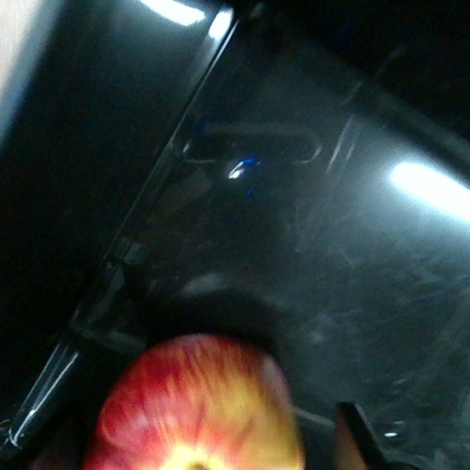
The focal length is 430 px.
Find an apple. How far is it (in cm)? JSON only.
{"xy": [193, 450], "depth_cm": 12.4}
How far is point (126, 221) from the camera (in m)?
0.173
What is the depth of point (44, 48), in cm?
12.0
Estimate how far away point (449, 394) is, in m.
0.186
